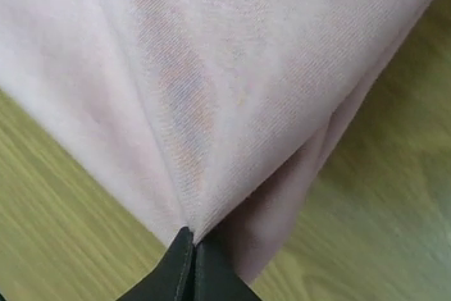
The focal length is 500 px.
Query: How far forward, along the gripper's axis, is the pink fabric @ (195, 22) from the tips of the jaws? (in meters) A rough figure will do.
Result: 0.06 metres
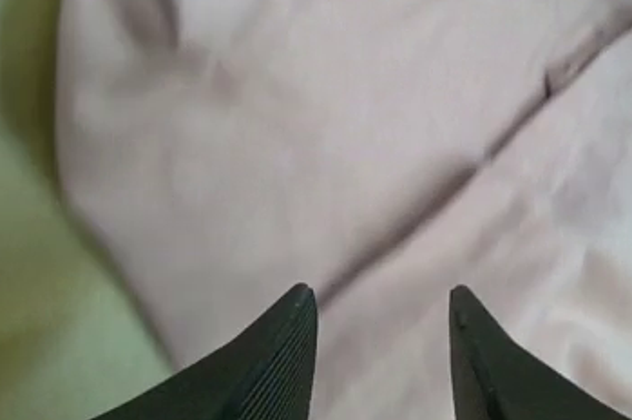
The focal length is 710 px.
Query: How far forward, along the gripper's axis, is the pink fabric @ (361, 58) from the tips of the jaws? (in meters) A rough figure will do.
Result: 0.11 metres
